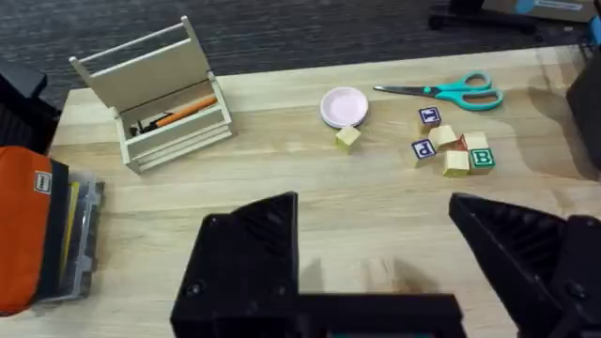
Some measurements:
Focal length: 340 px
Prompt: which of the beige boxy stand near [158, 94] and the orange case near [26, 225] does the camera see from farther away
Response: The beige boxy stand.

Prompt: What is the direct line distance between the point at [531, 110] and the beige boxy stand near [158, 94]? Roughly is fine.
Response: 64 cm.

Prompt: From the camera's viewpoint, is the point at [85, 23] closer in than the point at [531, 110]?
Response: No.

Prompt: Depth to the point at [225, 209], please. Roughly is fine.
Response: 55 cm.

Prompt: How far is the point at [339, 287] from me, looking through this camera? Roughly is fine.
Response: 47 cm.

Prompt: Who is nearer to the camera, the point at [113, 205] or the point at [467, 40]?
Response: The point at [113, 205].

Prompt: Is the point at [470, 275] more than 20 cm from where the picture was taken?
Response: Yes.

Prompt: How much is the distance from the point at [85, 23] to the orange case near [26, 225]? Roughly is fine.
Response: 229 cm.

